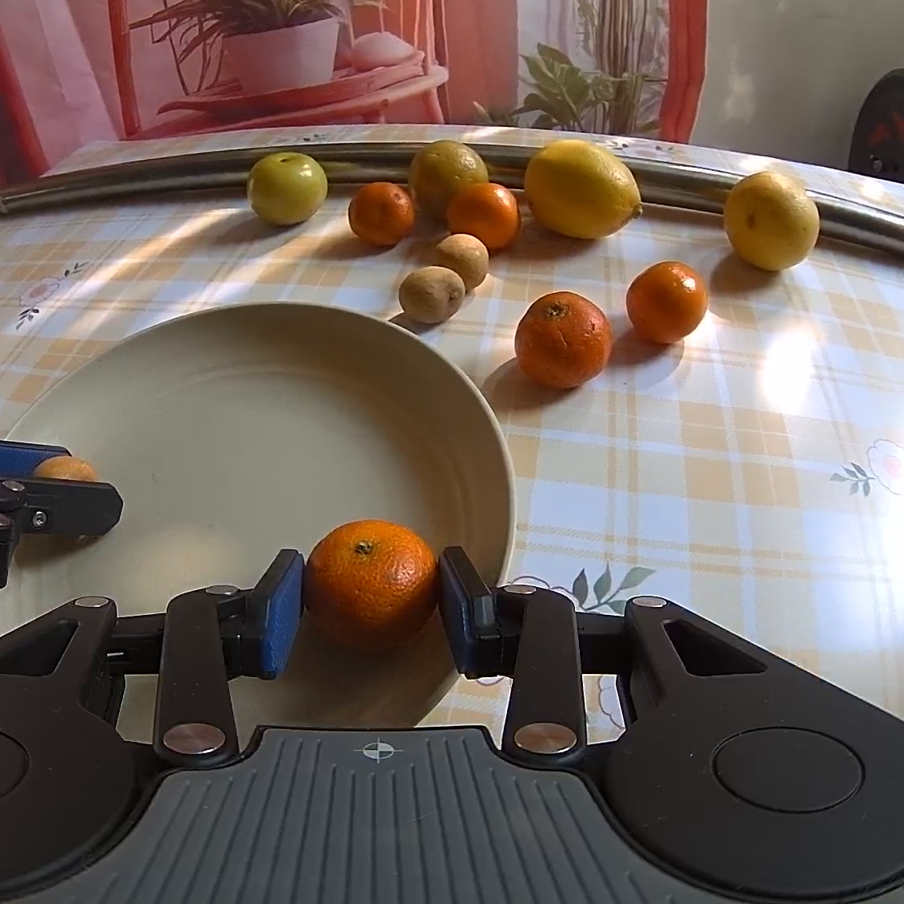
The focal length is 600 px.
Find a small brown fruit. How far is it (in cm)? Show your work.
Location: (431, 292)
Edge pixels: (398, 295), (464, 295)
Size in the image = 464 - 398 = 66 px
Physical size: about 2.9 cm
Distance from the camera = focal length * physical size / size in the image = 600 * 2.9 / 66 = 26.4 cm
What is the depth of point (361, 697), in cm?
14.4
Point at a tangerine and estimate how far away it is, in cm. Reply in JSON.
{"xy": [485, 210], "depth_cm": 28.3}
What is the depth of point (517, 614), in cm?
9.8
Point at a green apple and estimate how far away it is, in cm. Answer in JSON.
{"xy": [285, 184], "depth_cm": 32.0}
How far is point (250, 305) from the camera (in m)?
0.244
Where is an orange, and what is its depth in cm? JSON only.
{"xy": [565, 332], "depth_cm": 21.1}
